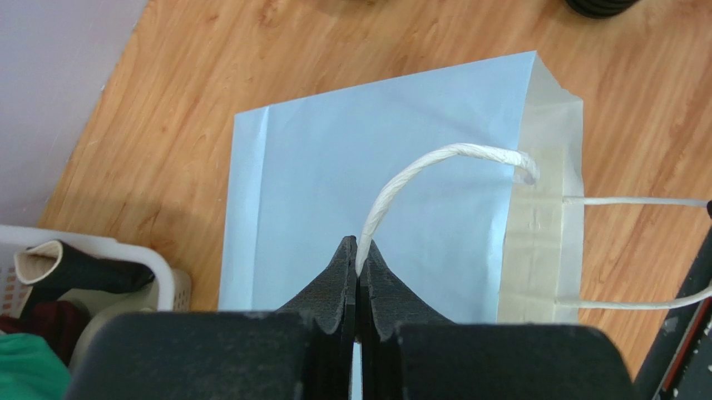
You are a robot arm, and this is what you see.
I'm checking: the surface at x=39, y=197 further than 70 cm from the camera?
nope
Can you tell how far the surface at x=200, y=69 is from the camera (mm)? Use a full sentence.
The surface at x=200, y=69 sits 440 mm from the camera.
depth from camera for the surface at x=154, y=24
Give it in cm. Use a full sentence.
The surface at x=154, y=24 lies at roughly 44.8 cm from the camera.
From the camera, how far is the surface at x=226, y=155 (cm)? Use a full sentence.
From the viewpoint of this photo, the surface at x=226, y=155 is 43.3 cm away.
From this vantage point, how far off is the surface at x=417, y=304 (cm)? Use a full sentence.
The surface at x=417, y=304 is at a depth of 8.1 cm.
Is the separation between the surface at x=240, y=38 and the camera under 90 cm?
yep
